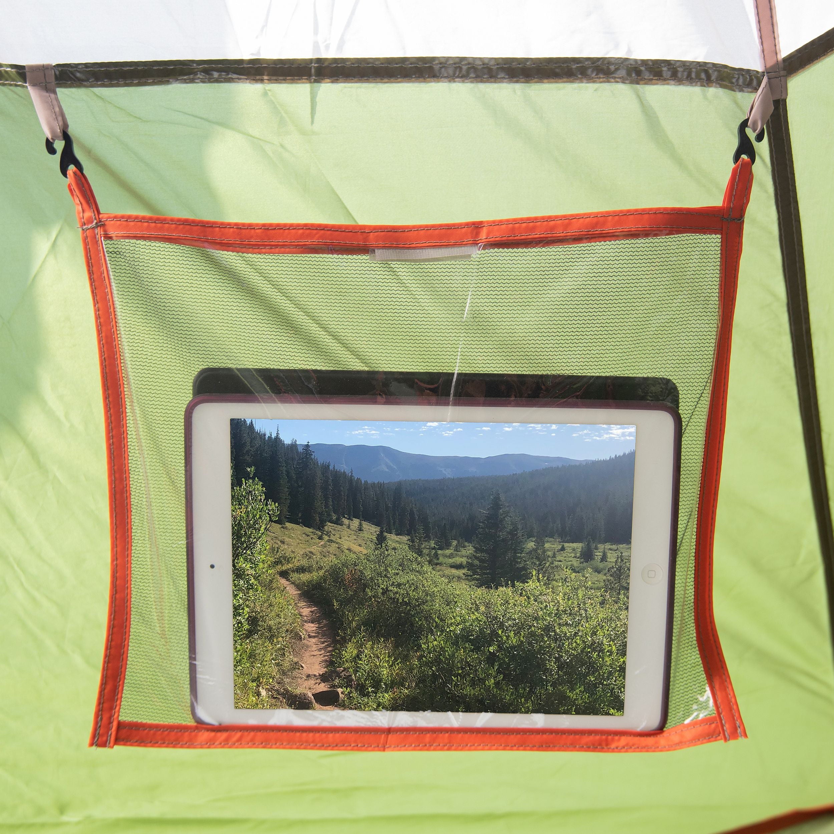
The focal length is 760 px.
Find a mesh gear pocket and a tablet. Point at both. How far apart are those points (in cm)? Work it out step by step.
Mesh gear pocket: pixel (399, 329), depth ≈ 32.7 cm
Tablet: pixel (429, 559), depth ≈ 32.2 cm
Difference across the image ≈ 9.8 cm
Depth difference = 32.7 - 32.2 = 0.5 cm
Straight-line distance = sqrt(difference across the image^2 + depth difference^2) = sqrt(9.8^2 + 0.5^2) = 9.8 cm
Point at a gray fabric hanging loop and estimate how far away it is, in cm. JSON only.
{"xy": [46, 100], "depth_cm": 31.8}
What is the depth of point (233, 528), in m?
0.32
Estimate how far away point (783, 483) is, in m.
0.35
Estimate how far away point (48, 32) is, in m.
0.33
